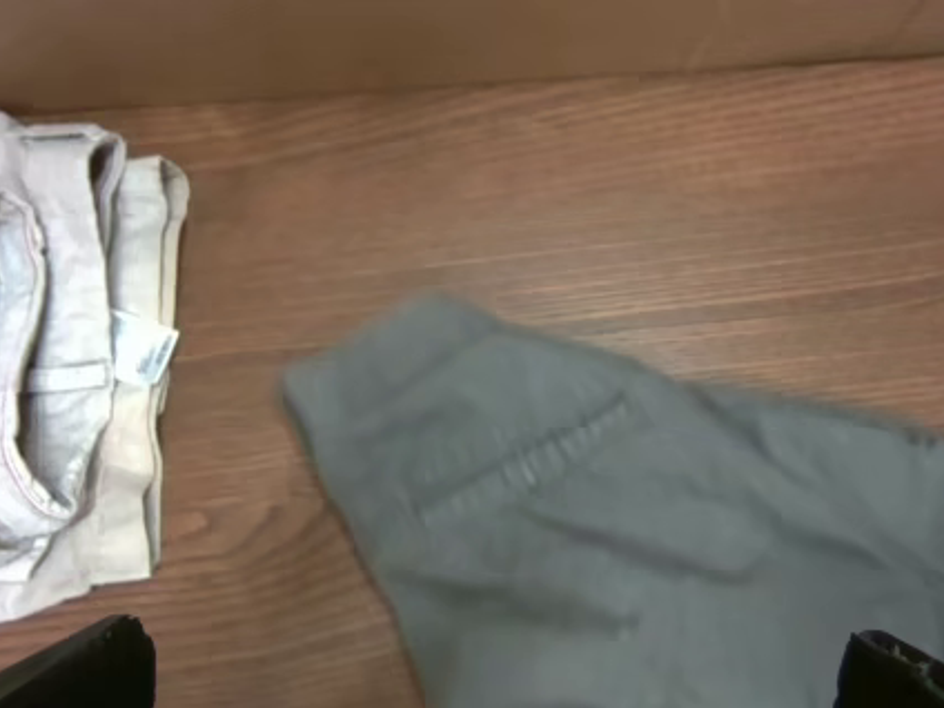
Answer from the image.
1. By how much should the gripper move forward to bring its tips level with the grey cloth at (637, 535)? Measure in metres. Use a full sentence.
The approach depth from the fingertips to the grey cloth at (637, 535) is about 0.270 m.
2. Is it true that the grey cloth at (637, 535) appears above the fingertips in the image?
Yes.
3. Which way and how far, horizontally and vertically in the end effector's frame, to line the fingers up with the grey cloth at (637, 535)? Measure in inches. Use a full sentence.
In the gripper frame, pointing the fingers straight at the grey cloth at (637, 535) calls for a shift of 3.1 in to the right and 7.1 in down.
